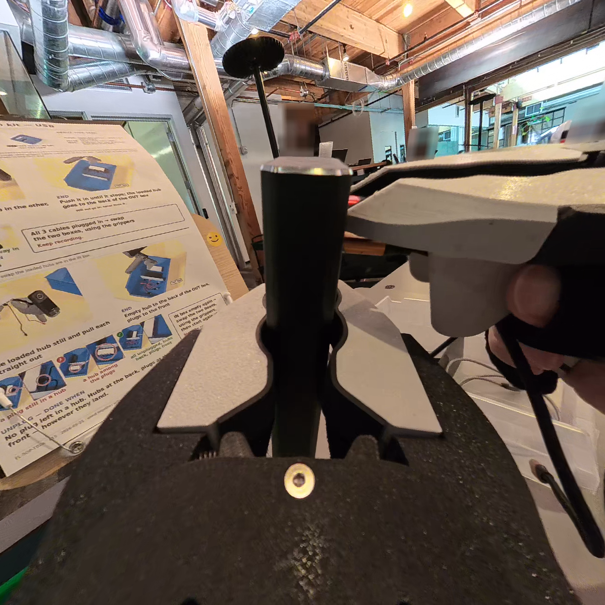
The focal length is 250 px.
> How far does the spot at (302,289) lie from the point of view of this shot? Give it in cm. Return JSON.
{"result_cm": 8}
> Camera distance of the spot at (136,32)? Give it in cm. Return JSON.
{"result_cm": 223}
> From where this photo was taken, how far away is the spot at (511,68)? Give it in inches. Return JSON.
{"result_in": 183}
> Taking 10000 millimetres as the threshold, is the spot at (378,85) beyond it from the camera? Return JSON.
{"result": false}
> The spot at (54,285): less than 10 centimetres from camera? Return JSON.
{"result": false}
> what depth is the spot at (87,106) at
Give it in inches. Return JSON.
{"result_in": 112}
